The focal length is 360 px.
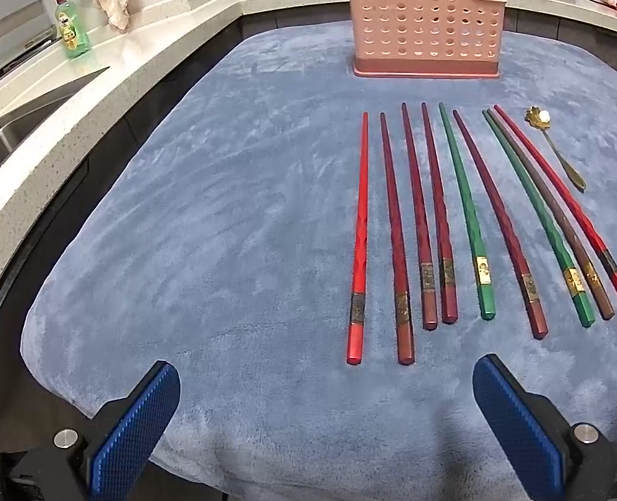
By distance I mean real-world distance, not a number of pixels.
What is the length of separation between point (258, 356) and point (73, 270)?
18.5cm

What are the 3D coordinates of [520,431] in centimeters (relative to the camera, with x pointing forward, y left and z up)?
(7.3, -5.5, -4.8)

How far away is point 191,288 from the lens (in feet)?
0.73

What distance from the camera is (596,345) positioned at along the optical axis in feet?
0.49

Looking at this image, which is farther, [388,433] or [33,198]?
[33,198]

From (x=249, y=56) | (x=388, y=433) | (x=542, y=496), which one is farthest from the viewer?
(x=249, y=56)

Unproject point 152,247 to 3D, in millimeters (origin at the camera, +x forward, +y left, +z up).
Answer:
(251, 116, 2)

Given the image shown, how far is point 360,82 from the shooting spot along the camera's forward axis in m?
0.38

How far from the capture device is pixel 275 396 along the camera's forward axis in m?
0.17

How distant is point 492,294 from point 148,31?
0.88 meters

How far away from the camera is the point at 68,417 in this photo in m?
0.28

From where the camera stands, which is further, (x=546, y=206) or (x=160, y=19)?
(x=160, y=19)

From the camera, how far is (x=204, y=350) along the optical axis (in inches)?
7.52

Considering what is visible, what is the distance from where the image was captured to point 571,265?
0.596ft

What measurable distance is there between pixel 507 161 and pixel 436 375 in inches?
7.75

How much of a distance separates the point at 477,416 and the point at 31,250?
0.38 meters

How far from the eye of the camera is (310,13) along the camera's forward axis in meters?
0.72

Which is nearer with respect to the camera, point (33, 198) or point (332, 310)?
point (332, 310)

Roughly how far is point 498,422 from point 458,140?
0.26 meters

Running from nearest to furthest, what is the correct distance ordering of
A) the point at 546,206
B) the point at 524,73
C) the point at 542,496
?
the point at 542,496
the point at 546,206
the point at 524,73

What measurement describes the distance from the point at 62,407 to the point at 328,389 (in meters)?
0.30

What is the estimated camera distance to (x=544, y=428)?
0.214 ft

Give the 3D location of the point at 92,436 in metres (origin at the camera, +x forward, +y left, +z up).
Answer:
(0.068, 0.053, -0.045)
